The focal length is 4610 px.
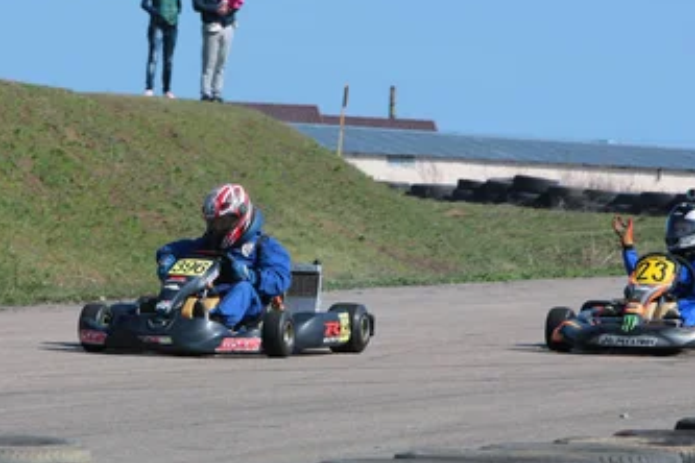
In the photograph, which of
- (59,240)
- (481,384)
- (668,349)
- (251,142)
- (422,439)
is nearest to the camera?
(422,439)

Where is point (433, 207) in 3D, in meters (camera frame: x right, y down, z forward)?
(1.36, -0.38, 73.25)

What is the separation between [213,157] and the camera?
65.1 meters

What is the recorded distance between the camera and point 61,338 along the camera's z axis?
1387 inches

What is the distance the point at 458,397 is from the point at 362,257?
3324 cm

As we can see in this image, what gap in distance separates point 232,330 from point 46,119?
3066 cm

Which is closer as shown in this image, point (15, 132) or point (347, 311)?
point (347, 311)

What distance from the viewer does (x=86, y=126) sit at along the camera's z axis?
6300cm

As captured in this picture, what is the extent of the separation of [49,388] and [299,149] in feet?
146

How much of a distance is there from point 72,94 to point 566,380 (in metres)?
36.7

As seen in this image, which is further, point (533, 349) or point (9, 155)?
point (9, 155)

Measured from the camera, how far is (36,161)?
58601 millimetres

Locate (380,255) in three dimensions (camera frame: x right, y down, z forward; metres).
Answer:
(0.44, 0.32, 60.90)

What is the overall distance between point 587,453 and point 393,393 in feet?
31.3

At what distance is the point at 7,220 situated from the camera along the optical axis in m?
53.3

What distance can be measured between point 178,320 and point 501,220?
133ft

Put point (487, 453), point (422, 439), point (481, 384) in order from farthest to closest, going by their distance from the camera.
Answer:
point (481, 384), point (422, 439), point (487, 453)

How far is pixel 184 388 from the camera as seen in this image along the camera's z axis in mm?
26740

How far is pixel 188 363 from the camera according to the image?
101ft

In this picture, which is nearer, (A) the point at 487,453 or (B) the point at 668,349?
(A) the point at 487,453

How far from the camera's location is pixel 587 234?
67483mm

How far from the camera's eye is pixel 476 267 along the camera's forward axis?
6096cm

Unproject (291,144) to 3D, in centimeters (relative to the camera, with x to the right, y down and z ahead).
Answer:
(-87, -133, 7084)
